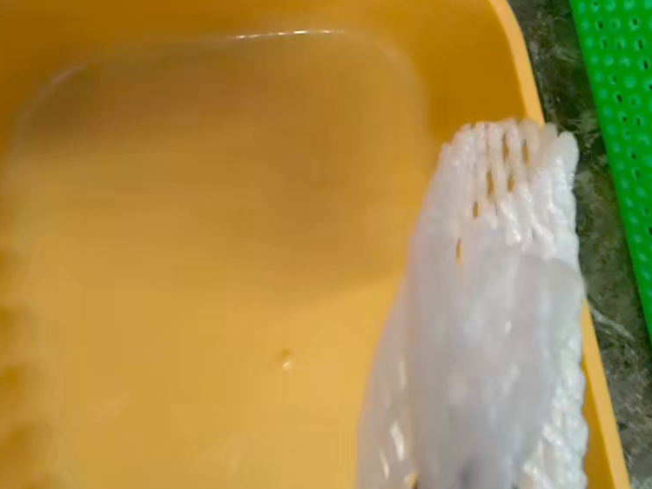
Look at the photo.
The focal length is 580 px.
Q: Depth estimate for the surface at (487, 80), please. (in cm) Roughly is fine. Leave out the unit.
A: 18
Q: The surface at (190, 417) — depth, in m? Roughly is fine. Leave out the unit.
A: 0.21
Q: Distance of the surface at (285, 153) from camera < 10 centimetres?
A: No.
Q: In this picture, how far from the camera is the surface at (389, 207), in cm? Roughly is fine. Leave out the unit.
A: 22
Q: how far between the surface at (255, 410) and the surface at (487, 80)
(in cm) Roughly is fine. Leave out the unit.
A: 13
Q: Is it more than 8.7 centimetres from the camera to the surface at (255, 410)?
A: Yes.
